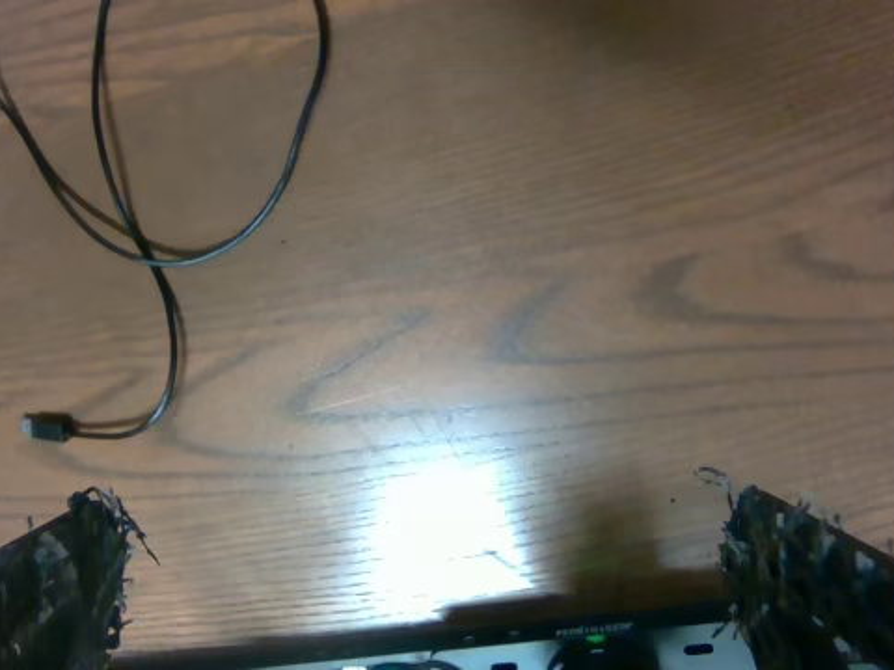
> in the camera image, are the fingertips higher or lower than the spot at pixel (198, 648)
Higher.
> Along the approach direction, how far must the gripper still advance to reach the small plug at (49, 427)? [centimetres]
28.1
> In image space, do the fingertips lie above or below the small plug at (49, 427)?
Below.
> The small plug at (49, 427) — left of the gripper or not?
Yes.
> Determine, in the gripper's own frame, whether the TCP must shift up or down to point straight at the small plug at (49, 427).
down
